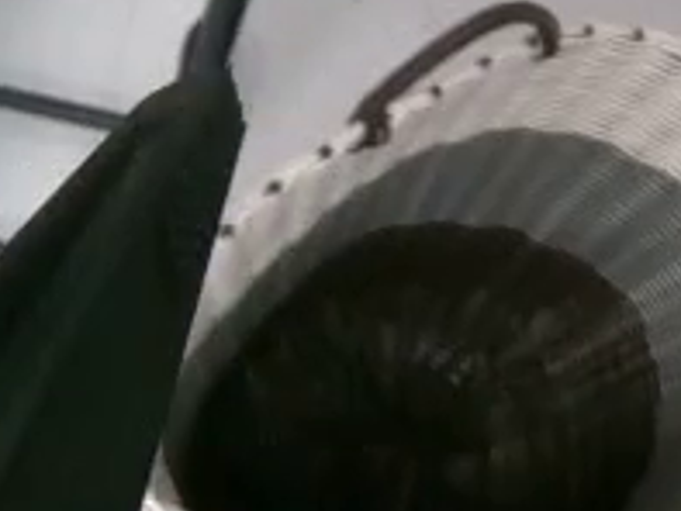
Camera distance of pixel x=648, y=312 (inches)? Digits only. 38.2
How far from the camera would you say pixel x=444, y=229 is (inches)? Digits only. 37.3
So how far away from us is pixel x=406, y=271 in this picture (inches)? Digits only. 39.2
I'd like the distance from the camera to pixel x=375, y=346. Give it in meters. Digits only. 1.044
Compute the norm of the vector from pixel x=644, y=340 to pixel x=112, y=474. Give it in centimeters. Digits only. 87.3
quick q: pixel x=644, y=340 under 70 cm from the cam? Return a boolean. false
